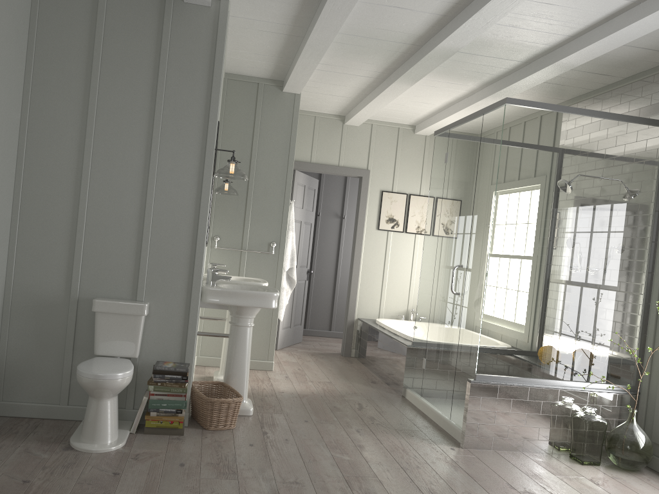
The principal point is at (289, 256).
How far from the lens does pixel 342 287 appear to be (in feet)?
26.2

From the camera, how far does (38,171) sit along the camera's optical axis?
11.5ft

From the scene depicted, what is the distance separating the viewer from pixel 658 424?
3761 millimetres

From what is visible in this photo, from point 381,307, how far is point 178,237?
143 inches

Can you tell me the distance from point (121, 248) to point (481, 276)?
7.85 feet

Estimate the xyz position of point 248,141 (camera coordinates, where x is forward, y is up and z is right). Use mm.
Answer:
(5416, 1093, -395)

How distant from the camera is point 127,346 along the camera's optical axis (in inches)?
138

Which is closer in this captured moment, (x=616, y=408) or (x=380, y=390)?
(x=616, y=408)

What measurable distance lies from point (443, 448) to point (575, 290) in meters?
1.41

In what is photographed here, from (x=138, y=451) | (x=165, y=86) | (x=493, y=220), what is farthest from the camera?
(x=493, y=220)

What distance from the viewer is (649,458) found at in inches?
143

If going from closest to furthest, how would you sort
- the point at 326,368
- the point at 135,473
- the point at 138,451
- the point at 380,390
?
the point at 135,473 < the point at 138,451 < the point at 380,390 < the point at 326,368

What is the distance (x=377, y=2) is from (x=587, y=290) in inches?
94.0

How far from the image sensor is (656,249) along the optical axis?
394 centimetres

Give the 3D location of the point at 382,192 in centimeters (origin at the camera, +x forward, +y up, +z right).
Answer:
(664, 75, 109)

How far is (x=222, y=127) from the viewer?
5.37 m

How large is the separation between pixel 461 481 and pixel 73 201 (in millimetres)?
2838

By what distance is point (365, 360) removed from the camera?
20.4ft

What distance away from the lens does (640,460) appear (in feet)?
11.8

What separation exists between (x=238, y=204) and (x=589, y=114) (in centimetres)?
301

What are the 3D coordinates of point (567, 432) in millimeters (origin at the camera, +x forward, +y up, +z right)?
(3889, -1208, 1897)

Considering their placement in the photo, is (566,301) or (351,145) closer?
(566,301)

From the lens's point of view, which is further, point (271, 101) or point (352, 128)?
point (352, 128)
